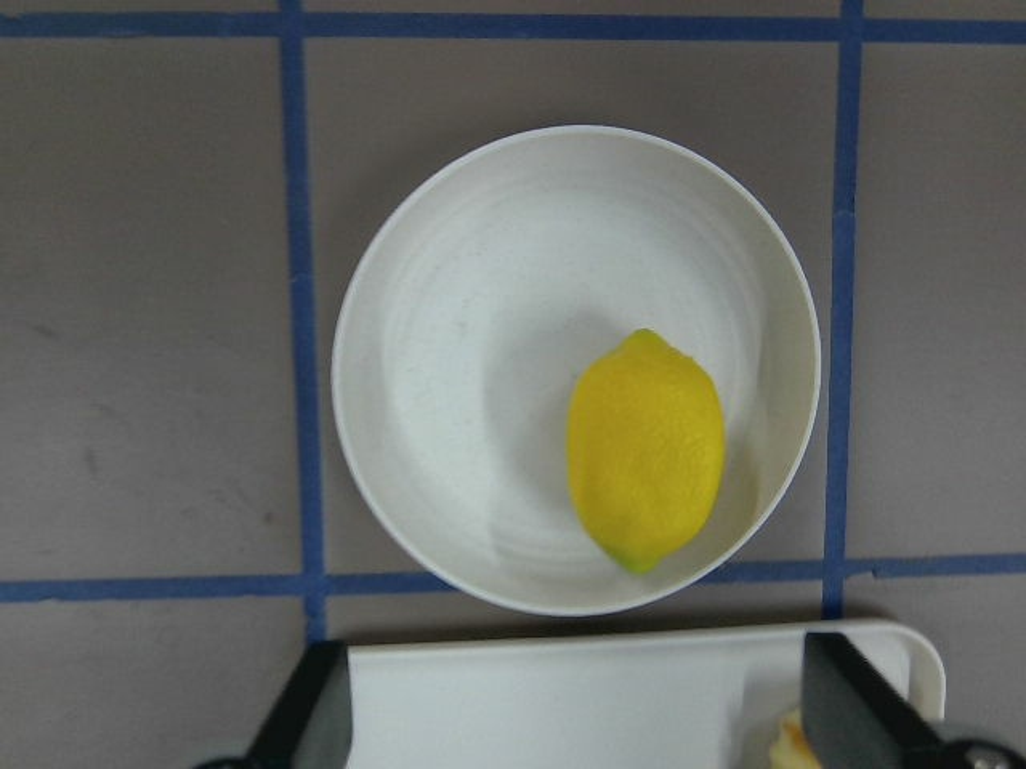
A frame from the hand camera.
Given the lemon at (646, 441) and the bowl at (565, 239), the object that is smaller in reality is the lemon.
For the bowl at (565, 239) versus the lemon in the camera frame, the vertical direction is up.
